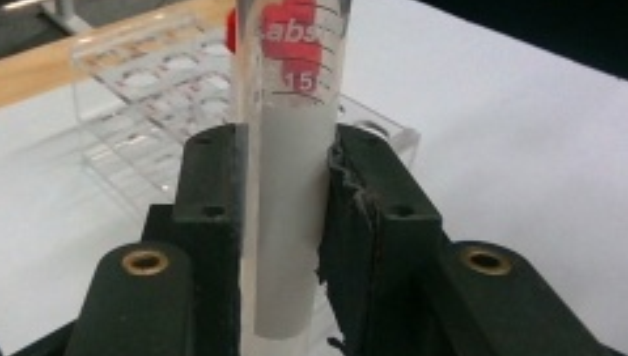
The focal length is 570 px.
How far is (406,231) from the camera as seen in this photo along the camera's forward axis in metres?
0.07

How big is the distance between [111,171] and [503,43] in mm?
345

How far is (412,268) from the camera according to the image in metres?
0.07

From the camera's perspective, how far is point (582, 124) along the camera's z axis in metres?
0.41

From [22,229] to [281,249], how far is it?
0.23 metres

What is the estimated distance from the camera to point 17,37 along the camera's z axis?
1614 mm

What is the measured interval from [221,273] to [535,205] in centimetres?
29.3

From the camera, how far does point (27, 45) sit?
1587mm

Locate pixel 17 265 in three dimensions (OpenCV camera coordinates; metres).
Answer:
(-0.138, 0.041, 0.249)

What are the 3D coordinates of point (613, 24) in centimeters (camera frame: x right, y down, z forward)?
(43.7, -22.8, 90.3)

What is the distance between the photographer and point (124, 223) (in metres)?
0.28

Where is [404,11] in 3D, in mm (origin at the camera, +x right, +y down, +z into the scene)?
(79, -150, 523)

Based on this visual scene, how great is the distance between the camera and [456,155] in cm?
36.5

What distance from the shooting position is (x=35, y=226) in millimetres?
269

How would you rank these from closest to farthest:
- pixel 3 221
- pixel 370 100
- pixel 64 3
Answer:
pixel 3 221, pixel 370 100, pixel 64 3

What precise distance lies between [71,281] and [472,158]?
0.24m

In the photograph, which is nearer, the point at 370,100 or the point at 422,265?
the point at 422,265

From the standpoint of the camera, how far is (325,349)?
0.800 ft

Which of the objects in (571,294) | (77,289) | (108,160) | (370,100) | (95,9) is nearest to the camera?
(77,289)

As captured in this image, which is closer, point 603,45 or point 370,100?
point 370,100

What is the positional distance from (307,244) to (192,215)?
26 millimetres

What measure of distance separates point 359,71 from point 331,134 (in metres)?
0.36
